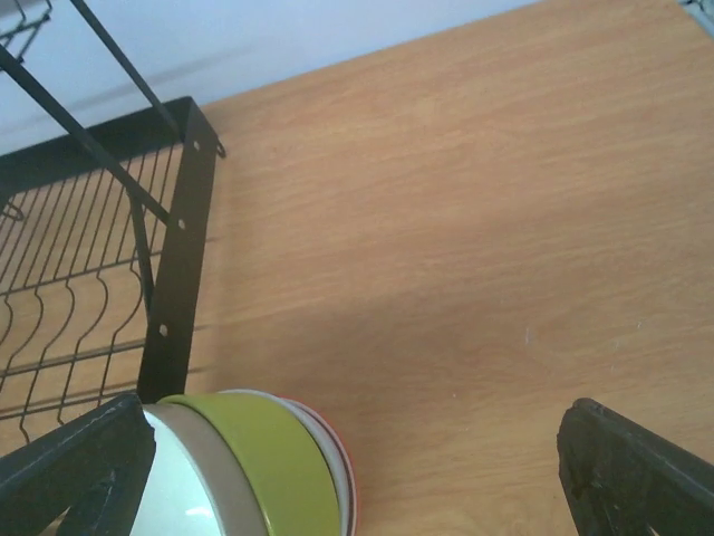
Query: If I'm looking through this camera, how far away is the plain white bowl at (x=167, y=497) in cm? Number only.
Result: 14.6
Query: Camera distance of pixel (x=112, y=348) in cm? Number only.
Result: 37.5
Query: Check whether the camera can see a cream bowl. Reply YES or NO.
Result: YES.
